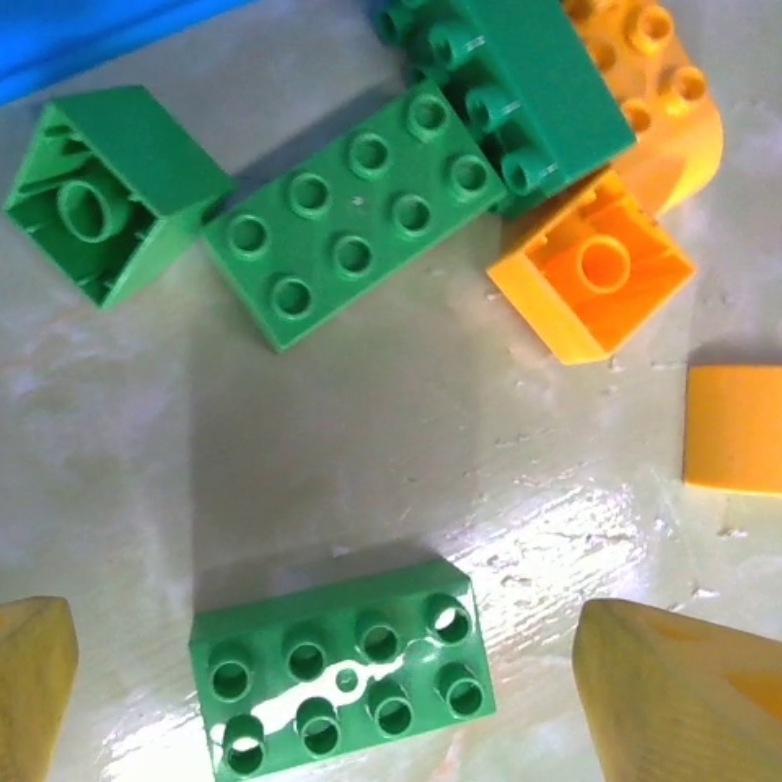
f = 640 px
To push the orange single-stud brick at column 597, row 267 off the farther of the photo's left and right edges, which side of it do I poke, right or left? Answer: Right
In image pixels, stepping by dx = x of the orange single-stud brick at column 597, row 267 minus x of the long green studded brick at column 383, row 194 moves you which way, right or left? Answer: Right
